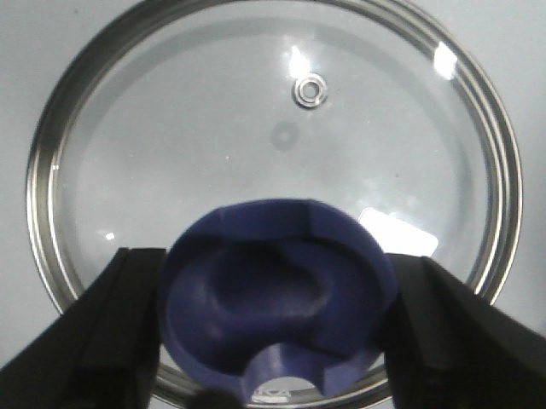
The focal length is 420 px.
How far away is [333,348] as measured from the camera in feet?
0.328

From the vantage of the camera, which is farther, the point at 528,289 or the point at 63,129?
the point at 528,289

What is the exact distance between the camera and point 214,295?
0.094 meters

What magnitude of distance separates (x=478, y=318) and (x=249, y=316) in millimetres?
47

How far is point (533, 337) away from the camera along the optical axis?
73mm

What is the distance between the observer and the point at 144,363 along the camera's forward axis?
0.272 ft

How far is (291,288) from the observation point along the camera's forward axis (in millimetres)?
95

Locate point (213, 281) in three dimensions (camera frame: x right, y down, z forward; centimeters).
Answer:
(-1.3, 2.1, 9.3)

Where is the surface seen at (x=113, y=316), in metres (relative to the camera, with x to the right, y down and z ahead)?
(-0.031, 0.025, 0.082)

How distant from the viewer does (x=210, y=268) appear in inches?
3.63

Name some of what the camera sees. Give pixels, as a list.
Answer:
- lid (256, 129)

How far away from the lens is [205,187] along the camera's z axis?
0.526ft

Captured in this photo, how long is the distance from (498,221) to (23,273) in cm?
18.4

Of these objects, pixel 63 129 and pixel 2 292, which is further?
pixel 2 292

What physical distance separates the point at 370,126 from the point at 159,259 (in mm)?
91

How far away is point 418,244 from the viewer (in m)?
0.166

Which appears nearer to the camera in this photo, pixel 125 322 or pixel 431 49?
pixel 125 322
